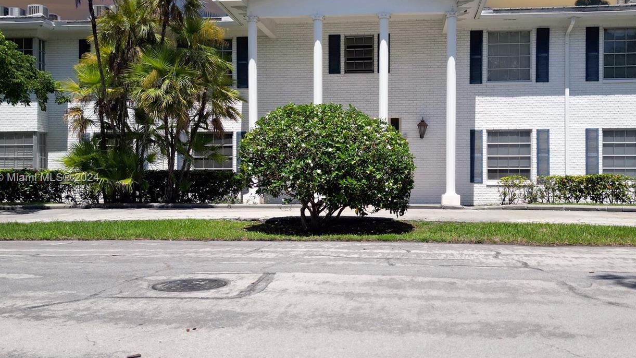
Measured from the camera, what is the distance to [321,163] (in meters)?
11.9

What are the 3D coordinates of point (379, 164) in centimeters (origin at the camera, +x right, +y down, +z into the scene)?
(124, -30, 1217)

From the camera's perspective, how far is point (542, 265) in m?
8.65

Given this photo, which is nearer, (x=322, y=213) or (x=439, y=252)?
(x=439, y=252)

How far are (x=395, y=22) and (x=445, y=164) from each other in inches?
206

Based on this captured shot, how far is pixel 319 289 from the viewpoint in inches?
282

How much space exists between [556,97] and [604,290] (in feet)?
48.2

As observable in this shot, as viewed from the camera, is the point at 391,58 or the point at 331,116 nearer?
the point at 331,116

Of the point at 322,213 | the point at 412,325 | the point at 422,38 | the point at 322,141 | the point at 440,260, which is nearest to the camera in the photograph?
the point at 412,325

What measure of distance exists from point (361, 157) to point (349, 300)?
5719mm

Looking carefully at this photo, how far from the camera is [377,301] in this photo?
651cm

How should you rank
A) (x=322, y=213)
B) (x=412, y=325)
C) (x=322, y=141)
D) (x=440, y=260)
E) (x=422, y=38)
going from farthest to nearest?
(x=422, y=38)
(x=322, y=213)
(x=322, y=141)
(x=440, y=260)
(x=412, y=325)

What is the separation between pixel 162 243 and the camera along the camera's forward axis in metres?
11.7

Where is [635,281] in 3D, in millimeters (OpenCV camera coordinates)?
(3931, 1267, 7333)

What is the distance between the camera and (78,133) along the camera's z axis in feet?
70.5

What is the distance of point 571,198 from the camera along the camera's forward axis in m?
19.3

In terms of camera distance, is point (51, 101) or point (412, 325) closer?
point (412, 325)

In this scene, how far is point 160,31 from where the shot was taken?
64.6 feet

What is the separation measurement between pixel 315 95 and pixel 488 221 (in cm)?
739

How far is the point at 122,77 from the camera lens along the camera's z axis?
19566 mm

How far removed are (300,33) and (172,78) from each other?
5.51 meters

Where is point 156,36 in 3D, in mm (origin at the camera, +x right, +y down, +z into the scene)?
(-5000, -4409, 19176)

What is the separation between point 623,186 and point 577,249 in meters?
10.2
